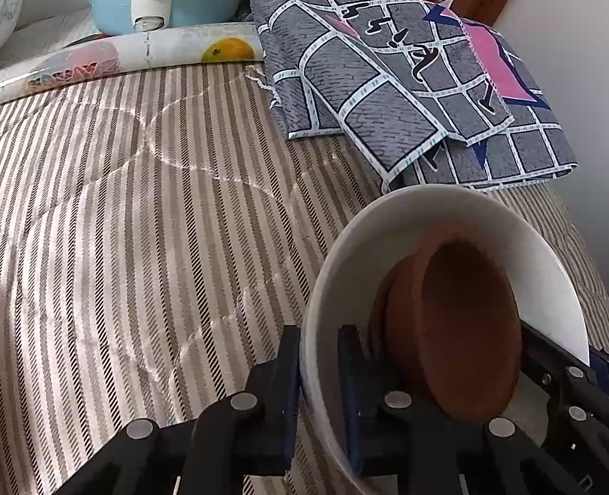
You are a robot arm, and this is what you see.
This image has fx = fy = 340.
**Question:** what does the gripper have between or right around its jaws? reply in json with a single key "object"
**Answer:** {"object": "rim of the white bowl"}

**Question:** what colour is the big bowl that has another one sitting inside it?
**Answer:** white

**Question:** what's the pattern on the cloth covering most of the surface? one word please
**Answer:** striped

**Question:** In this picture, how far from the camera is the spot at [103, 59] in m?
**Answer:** 0.184 m

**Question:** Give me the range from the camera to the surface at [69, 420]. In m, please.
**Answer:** 0.103 m

